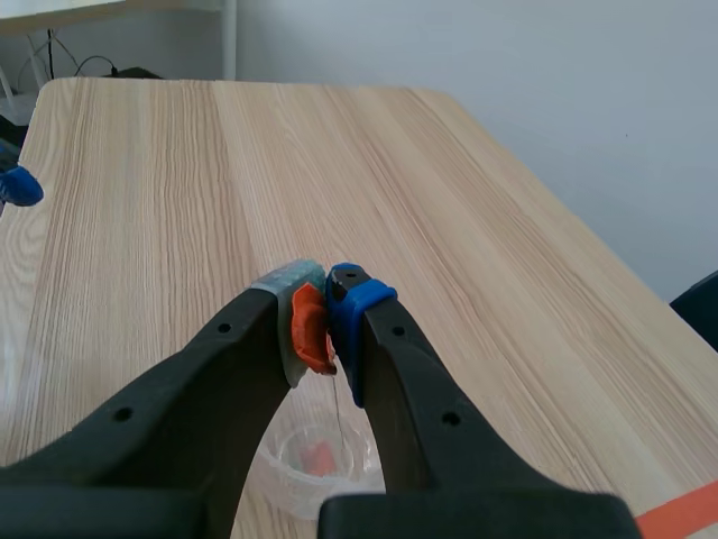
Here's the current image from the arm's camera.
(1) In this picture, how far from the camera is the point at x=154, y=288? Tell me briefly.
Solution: Depth: 35.4 cm.
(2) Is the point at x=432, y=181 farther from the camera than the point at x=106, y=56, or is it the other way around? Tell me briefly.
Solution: The point at x=106, y=56 is the farther one.
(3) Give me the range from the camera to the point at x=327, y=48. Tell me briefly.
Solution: Its depth is about 104.6 cm.
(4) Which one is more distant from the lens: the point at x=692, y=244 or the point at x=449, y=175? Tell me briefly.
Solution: It would be the point at x=692, y=244.
